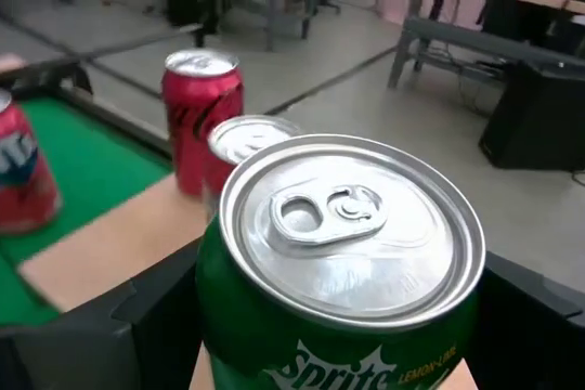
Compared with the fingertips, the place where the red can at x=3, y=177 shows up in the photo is higher.
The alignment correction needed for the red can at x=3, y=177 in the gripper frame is 26 cm left and 3 cm down.
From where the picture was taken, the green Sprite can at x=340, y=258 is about 7 cm away.
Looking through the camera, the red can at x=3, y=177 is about 29 cm away.
